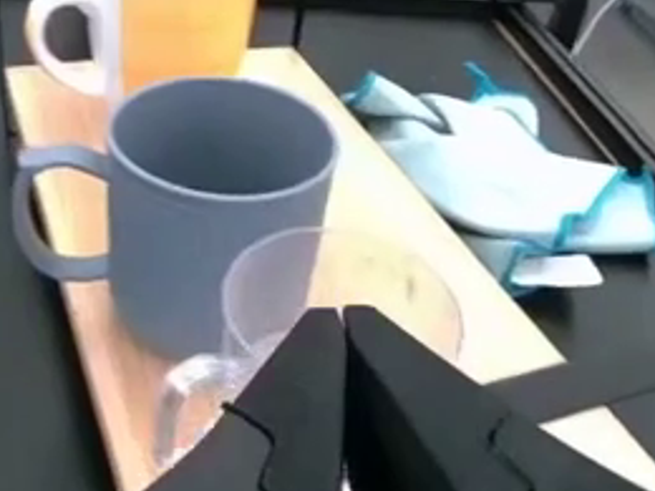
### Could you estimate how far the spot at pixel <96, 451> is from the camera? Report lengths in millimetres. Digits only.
341

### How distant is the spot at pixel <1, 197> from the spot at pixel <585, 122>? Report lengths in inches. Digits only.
17.0

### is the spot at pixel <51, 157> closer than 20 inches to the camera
yes

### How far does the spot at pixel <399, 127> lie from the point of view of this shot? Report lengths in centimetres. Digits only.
51.2

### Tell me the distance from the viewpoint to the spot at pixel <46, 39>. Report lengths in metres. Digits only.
0.433

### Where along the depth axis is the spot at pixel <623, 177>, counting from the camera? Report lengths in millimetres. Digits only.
568

